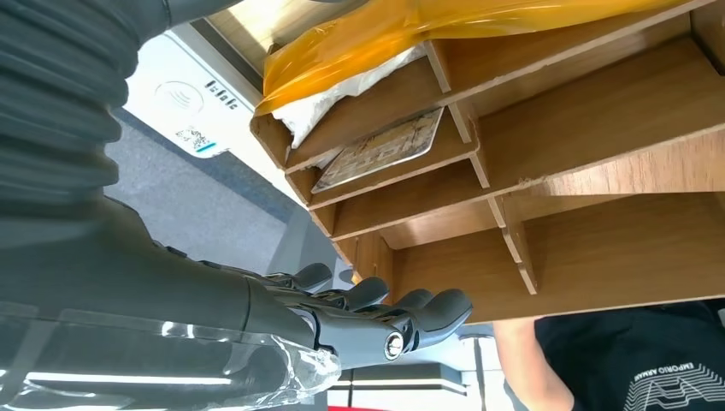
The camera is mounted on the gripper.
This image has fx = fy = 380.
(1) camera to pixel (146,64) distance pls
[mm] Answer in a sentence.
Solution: That's 263 mm.
